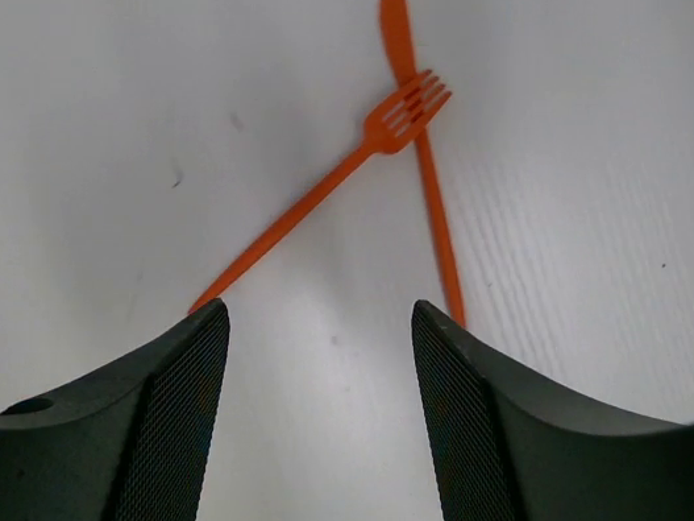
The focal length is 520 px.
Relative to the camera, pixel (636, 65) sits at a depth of 0.257 meters.
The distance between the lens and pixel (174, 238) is 0.281 meters.
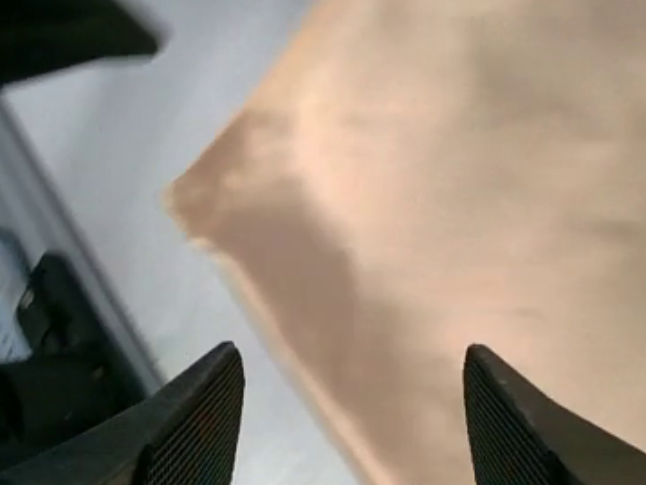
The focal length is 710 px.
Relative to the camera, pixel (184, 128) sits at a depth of 0.385 meters.
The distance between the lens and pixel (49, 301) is 0.457 meters.
